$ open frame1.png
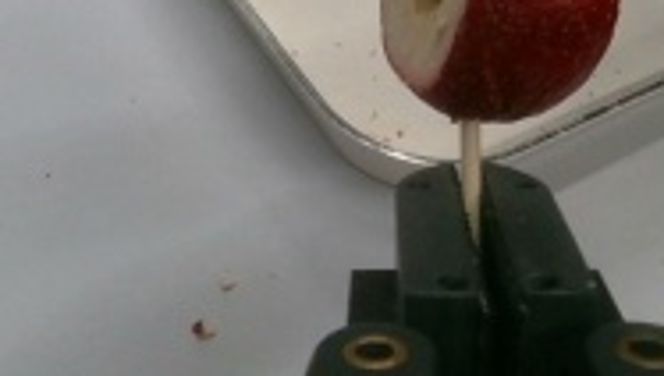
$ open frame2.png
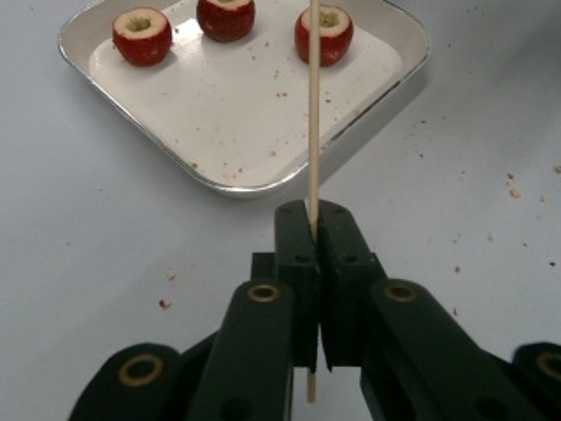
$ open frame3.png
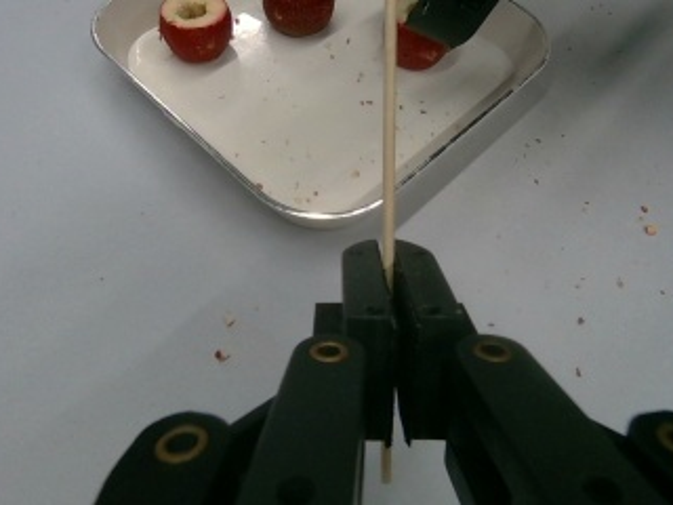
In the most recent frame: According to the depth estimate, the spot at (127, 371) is 13 cm from the camera.
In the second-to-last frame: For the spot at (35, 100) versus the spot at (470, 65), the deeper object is the spot at (470, 65).
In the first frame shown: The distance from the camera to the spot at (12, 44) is 19 cm.
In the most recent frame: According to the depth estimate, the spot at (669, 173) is 18 cm from the camera.
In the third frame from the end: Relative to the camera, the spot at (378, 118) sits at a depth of 18 cm.
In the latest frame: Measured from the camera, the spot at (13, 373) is 13 cm away.
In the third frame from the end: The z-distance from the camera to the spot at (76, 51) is 19 cm.
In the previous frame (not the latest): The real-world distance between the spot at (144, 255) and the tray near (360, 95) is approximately 13 cm.
